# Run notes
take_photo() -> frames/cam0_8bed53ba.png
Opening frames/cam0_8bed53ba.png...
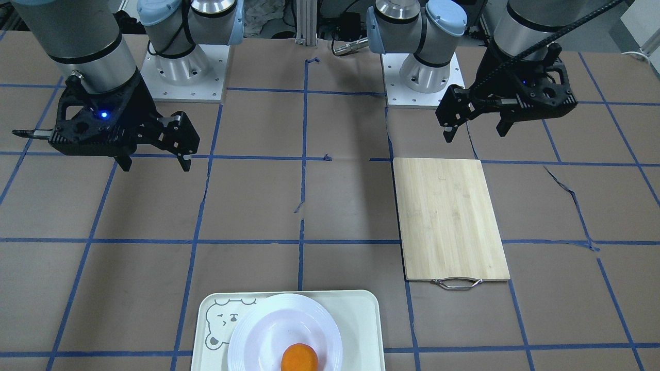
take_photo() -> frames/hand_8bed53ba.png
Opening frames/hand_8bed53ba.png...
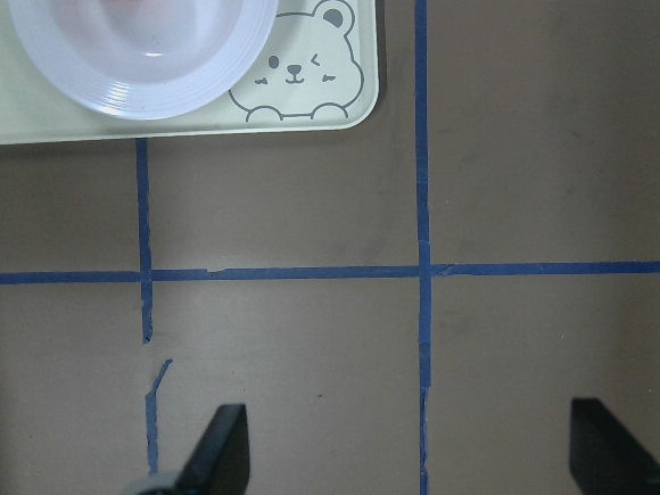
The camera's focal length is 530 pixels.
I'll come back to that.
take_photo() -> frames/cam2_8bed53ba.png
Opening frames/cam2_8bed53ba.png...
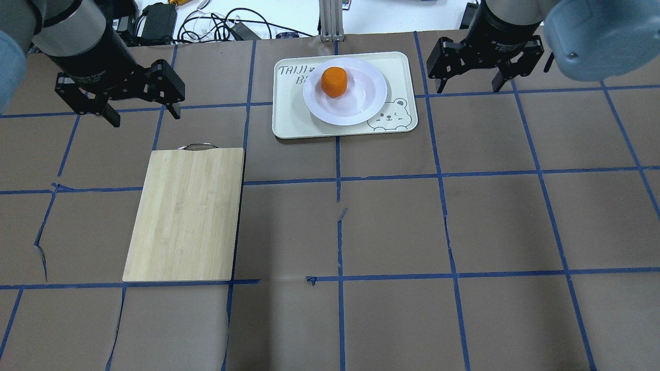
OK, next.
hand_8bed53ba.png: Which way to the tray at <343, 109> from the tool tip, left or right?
left
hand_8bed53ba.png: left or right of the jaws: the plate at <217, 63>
left
